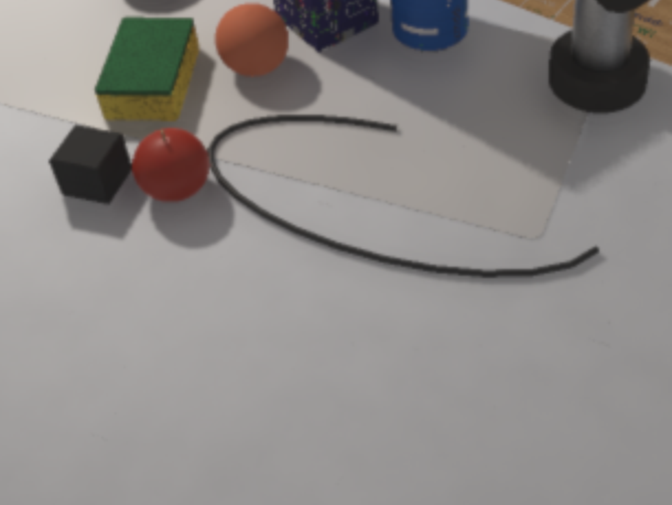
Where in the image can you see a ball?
(252, 40)

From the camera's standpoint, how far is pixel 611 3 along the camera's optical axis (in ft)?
2.825

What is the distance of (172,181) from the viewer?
0.895 m

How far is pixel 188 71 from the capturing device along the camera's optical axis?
1.019 meters

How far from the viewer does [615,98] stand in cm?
93.6

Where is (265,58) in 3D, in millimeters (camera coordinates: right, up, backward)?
(-63, 173, -986)

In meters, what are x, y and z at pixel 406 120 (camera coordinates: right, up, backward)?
(0.062, 0.117, -0.971)

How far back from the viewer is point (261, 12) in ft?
3.225

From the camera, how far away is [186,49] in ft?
3.320

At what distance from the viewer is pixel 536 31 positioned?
3.397ft

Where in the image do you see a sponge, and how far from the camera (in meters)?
(148, 69), 0.987 meters

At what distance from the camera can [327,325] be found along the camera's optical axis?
838 millimetres
